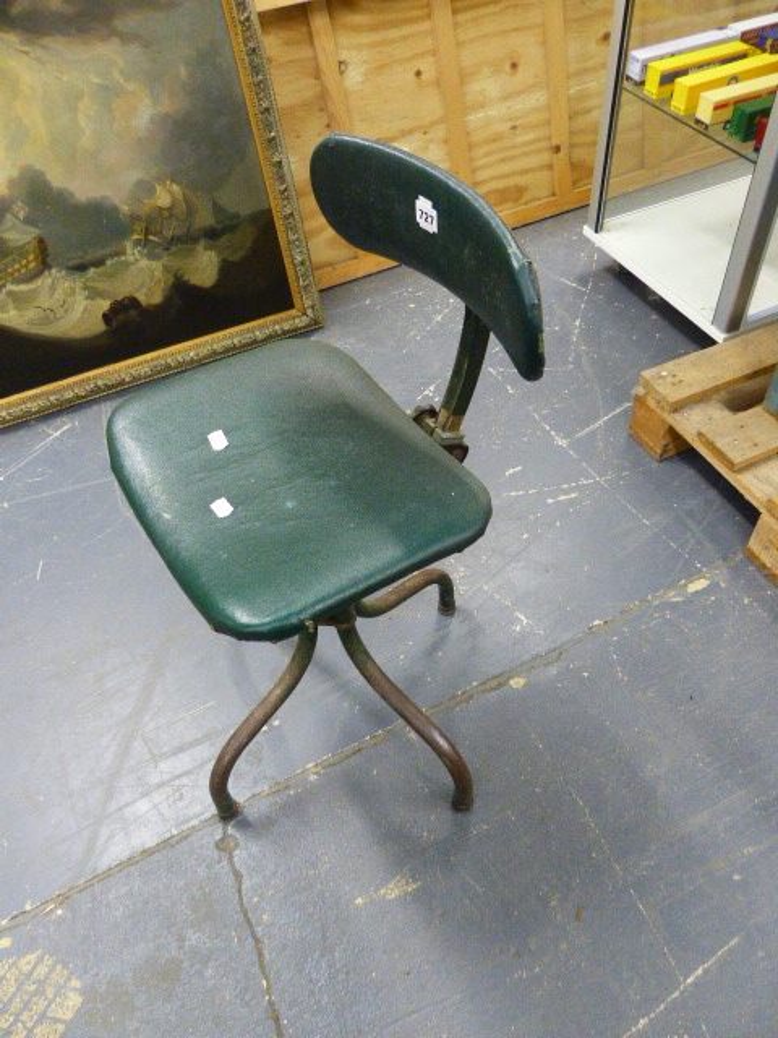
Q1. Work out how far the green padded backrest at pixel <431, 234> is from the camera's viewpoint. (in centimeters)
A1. 113.0 cm

